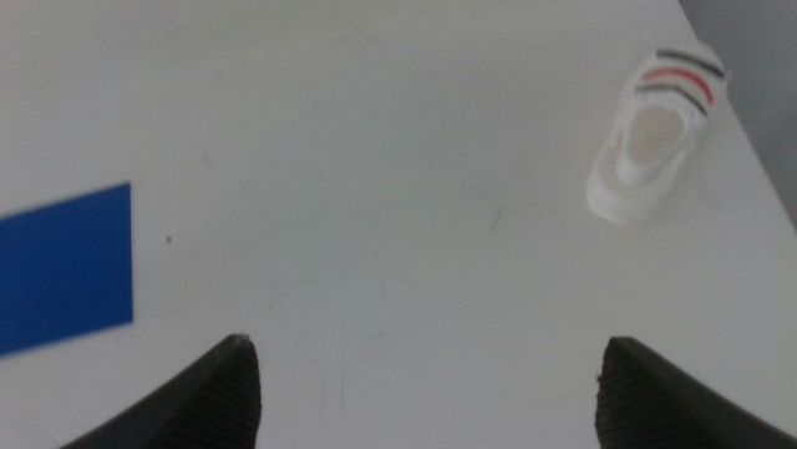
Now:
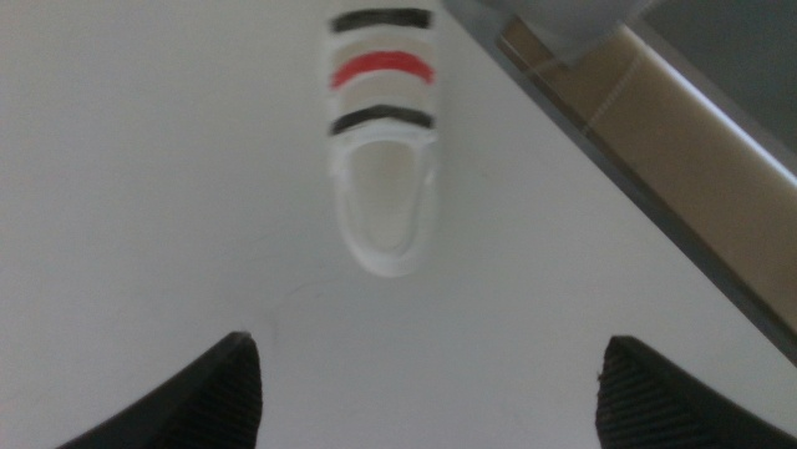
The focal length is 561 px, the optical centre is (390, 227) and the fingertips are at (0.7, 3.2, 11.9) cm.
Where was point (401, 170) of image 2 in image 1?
[664, 144]
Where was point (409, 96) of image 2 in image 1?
[696, 95]
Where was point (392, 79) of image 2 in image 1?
[690, 82]
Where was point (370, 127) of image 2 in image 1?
[666, 93]
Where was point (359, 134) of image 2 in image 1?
[655, 96]
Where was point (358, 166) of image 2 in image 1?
[639, 123]
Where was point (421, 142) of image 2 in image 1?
[693, 121]
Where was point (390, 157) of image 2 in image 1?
[663, 129]
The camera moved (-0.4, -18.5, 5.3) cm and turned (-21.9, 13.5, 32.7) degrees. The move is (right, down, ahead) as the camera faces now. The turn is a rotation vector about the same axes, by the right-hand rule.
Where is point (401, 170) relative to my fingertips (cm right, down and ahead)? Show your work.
In image 1: (664, 144)
Lens distortion: small
Corrected for the turn = (664, 144) rotated by (21.9, -13.5, -32.7) degrees = (395, -196)
Disparity in y = -196 - 170 = -366 px
Pixels from centre = -196 - 227 = -423 px
Depth = (focal length * move down - pixels from centre * move ahead) / disparity = (561 * (-18.5) - (-423) * 5.3) / (-366) = (-10378.5 - (-2241.9)) / (-366) = -8136.6 / (-366) = 22.2 cm
Right of the camera = (x - centre x) * depth / focal length = (401 - 390) * 22.2 / 561 = 0.4 cm
Down from the camera = (y - centre y) * depth / focal length = (170 - 227) * 22.2 / 561 = -2.3 cm
From the fingertips = (right, down, depth) - fingertips = (0.4, -2.3, 22.2) - (0.7, 3.2, 11.9) = (-0.3, -5.5, 10.3) cm
Is that point where the fingertips would close? no
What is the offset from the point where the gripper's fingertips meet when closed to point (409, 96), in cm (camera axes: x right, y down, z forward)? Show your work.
In image 1: (696, 95)
Lens distortion: small
Corrected for the turn = (696, 95) rotated by (21.9, -13.5, -32.7) degrees = (399, -275)
Disparity in y = -275 - 96 = -371 px
Pixels from centre = -275 - 227 = -502 px
Depth = (focal length * move down - pixels from centre * move ahead) / disparity = (561 * (-18.5) - (-502) * 5.3) / (-371) = (-10378.5 - (-2660.6)) / (-371) = -7717.9 / (-371) = 20.8 cm
Right of the camera = (x - centre x) * depth / focal length = (409 - 390) * 20.8 / 561 = 0.7 cm
Down from the camera = (y - centre y) * depth / focal length = (96 - 227) * 20.8 / 561 = -4.9 cm
From the fingertips = (right, down, depth) - fingertips = (0.7, -4.9, 20.8) - (0.7, 3.2, 11.9) = (0.0, -8.1, 8.9) cm
Is that point where the fingertips would close? no
